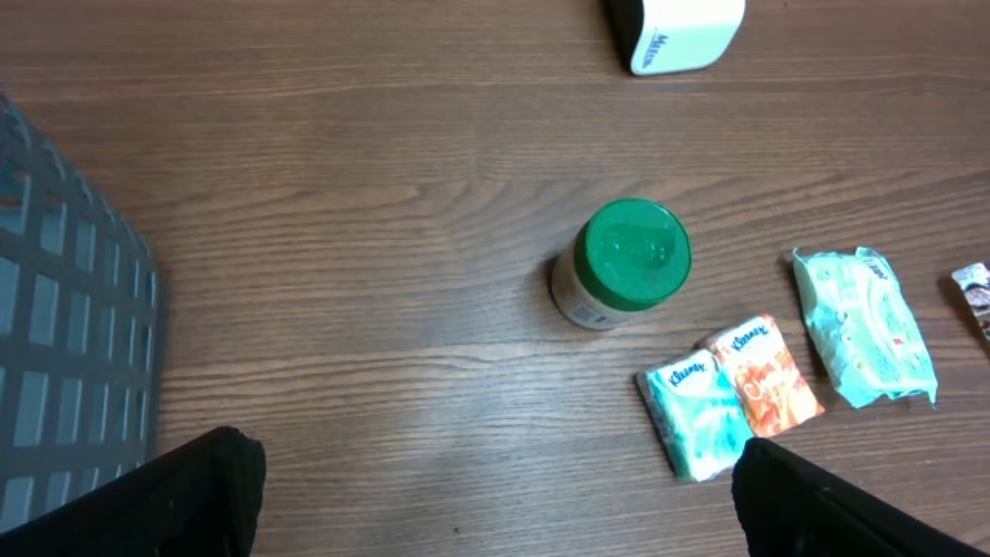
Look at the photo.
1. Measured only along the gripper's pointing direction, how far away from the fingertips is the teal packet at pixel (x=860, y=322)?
The teal packet at pixel (x=860, y=322): 0.242 m.
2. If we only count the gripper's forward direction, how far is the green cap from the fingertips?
Approximately 0.201 m.
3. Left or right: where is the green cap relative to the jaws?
The answer is right.
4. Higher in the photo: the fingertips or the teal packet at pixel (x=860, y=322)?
In the photo, the teal packet at pixel (x=860, y=322) appears higher than the fingertips.
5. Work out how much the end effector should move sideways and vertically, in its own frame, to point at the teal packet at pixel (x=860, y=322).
Move the gripper 0.266 m right and 0.115 m down.
